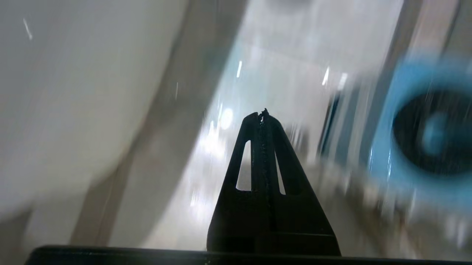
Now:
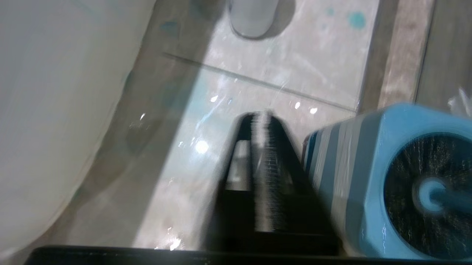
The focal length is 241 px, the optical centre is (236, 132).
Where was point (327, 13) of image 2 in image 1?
out of view
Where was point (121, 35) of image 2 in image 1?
out of view
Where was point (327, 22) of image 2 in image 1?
out of view
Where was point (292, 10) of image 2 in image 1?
out of view
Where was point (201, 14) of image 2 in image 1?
out of view
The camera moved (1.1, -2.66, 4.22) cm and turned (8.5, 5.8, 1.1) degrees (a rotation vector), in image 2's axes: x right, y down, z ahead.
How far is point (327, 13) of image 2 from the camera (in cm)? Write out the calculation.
Same point in image 1: out of view, so can't triangulate
Estimated depth ≈ 33.9 cm
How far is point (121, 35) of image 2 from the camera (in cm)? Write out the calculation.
Same point in image 1: out of view, so can't triangulate
Estimated depth ≈ 24.8 cm
